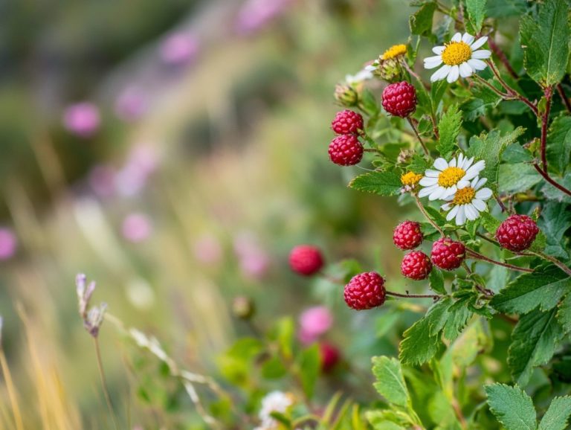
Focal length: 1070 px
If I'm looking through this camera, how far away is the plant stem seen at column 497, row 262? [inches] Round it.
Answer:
15 inches
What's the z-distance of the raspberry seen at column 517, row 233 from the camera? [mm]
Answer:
360 millimeters
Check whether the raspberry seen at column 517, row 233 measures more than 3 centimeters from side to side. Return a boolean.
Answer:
false
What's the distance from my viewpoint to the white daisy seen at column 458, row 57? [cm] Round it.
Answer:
39 centimeters
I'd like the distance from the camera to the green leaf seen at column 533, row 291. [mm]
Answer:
395 millimeters
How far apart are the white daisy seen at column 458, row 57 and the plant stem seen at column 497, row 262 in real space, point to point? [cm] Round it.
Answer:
8 centimeters
